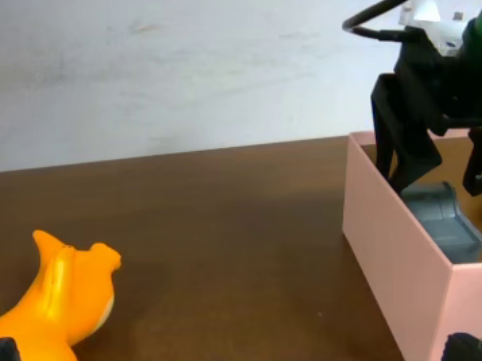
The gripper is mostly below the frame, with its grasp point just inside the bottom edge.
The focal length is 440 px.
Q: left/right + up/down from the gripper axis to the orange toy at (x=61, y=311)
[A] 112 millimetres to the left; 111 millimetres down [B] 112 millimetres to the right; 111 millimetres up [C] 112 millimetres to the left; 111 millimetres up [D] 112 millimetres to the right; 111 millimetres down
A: [A]
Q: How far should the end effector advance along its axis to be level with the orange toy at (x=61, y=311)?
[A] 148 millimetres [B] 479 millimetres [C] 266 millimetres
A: [A]
